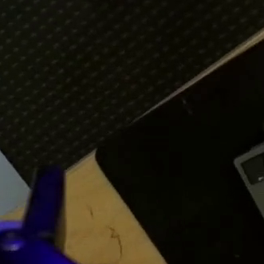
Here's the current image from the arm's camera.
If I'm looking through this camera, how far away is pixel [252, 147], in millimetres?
497 millimetres

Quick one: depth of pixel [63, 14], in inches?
53.4 inches

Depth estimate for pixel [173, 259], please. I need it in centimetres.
53.6 centimetres

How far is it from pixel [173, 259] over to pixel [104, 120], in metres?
0.892 metres

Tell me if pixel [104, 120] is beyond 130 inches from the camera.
no

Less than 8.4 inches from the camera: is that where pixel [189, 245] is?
no

